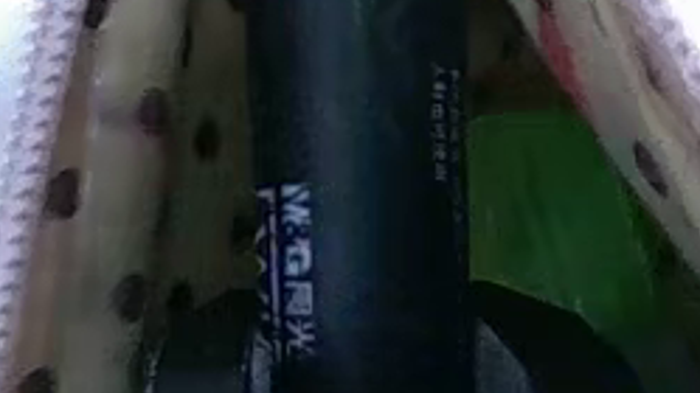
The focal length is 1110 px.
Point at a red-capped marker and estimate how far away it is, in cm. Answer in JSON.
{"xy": [347, 116], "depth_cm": 8.3}
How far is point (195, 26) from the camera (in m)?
0.091
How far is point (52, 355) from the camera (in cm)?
8.1
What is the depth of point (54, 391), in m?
0.082
